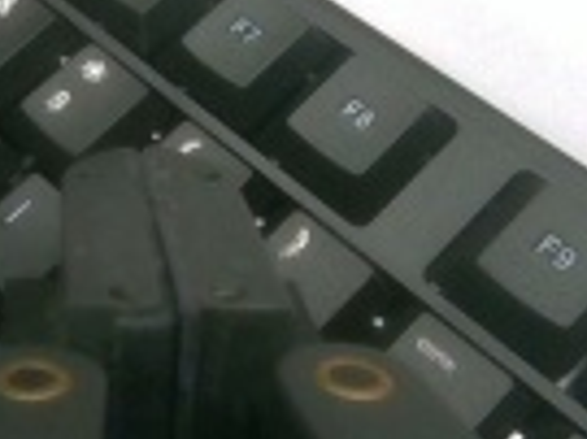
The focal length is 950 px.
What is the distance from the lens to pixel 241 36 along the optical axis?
13.0 cm

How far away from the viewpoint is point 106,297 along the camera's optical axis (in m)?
0.07

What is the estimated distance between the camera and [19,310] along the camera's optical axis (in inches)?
3.38

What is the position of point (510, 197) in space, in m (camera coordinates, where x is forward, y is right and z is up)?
(0.123, 0.025, 0.003)

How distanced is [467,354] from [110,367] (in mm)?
51

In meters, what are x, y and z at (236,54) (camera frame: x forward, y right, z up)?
(0.129, -0.008, 0.022)

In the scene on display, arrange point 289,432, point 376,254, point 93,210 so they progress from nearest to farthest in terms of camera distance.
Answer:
point 289,432 → point 93,210 → point 376,254

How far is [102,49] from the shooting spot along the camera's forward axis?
0.13 metres

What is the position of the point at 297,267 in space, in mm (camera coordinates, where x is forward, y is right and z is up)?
(117, 0, -6)

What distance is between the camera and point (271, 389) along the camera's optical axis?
0.07 metres

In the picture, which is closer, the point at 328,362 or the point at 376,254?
the point at 328,362

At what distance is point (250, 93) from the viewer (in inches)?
4.98

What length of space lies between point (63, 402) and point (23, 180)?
2.50 inches

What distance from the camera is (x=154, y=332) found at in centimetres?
7.5

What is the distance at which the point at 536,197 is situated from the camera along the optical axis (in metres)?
0.12

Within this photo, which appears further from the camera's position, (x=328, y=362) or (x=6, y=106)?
(x=6, y=106)

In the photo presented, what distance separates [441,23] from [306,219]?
0.184 ft

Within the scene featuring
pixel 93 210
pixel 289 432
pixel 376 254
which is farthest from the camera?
pixel 376 254

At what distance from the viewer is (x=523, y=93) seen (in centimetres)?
15.6

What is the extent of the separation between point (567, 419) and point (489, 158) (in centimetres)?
3.2

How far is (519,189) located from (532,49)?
4.3 cm

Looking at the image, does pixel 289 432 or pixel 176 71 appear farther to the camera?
pixel 176 71
